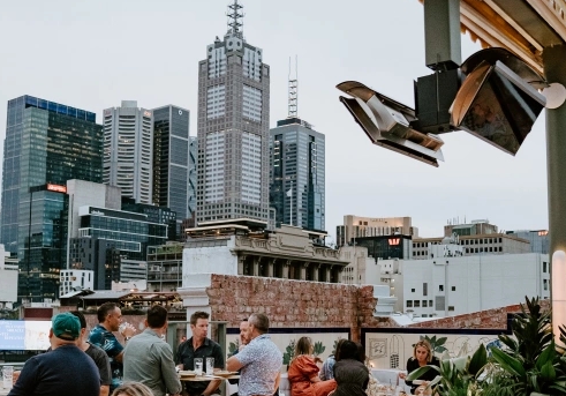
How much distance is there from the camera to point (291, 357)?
1095cm

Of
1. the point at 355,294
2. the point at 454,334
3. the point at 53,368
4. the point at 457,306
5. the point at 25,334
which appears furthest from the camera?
the point at 457,306

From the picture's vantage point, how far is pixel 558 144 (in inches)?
260

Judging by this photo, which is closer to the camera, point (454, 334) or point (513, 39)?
point (513, 39)

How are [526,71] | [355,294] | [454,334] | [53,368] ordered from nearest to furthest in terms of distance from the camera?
[53,368]
[526,71]
[454,334]
[355,294]

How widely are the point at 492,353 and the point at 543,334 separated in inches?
19.1

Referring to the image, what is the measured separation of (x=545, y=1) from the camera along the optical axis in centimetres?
505

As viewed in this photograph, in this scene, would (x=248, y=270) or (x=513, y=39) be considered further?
(x=248, y=270)

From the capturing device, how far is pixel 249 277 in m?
12.4

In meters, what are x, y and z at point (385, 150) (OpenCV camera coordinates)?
(0.80, -0.36, 5.62)

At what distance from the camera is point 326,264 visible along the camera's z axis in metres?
79.8

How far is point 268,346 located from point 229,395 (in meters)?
1.55

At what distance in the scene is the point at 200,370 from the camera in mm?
7394

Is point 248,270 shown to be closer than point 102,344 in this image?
No

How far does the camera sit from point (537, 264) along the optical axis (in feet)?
156

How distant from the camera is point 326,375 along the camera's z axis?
29.9ft

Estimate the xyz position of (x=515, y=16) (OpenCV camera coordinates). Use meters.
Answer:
(1.79, -1.38, 5.67)

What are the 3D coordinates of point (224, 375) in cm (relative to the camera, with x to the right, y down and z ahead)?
(-62, 187, 730)

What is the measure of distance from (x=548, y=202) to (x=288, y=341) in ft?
17.7

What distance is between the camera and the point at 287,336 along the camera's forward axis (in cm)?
1103

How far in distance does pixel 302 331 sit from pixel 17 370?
551cm

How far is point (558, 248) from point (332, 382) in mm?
3499

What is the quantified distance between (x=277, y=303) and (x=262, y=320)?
6.85 metres
